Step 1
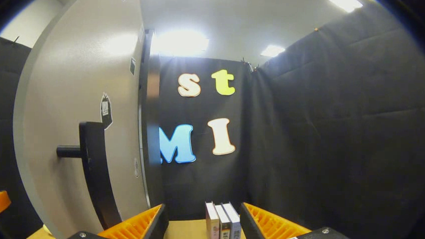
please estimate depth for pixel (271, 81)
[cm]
101
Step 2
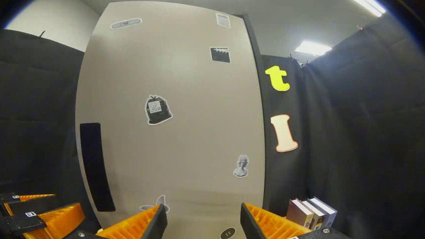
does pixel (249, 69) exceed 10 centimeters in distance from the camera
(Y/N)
Y
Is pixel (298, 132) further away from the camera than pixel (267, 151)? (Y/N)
Y
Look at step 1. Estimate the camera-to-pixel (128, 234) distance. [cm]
7
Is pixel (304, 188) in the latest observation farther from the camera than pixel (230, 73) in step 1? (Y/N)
N
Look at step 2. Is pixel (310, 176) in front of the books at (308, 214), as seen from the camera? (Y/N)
N
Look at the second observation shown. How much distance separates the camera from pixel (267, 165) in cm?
33
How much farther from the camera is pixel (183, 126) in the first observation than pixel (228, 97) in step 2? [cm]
71
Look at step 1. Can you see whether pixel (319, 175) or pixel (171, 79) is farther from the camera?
pixel (171, 79)
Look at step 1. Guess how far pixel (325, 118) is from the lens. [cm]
63
